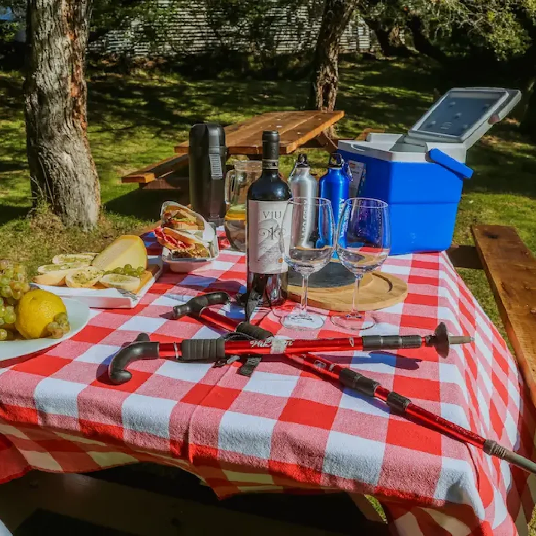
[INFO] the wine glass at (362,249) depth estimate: 1.43 m
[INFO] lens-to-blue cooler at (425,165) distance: 1.86 m
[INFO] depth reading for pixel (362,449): 1.17 m
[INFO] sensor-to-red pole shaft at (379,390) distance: 1.24 m
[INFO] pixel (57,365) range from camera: 1.32 m
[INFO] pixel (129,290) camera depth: 1.53 m
